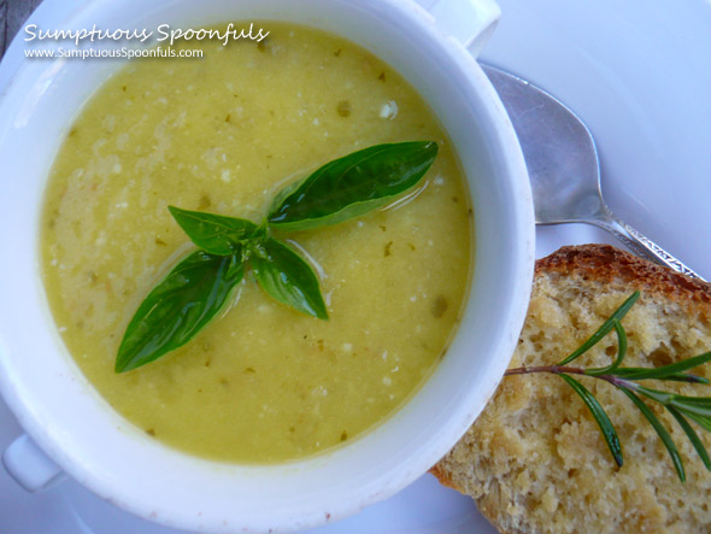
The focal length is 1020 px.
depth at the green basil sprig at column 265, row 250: 21.7 centimetres
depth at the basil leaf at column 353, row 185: 21.4 centimetres
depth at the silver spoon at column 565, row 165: 26.9 centimetres
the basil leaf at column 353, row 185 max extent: 3.8 centimetres
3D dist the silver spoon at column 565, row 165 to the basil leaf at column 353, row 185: 7.9 centimetres
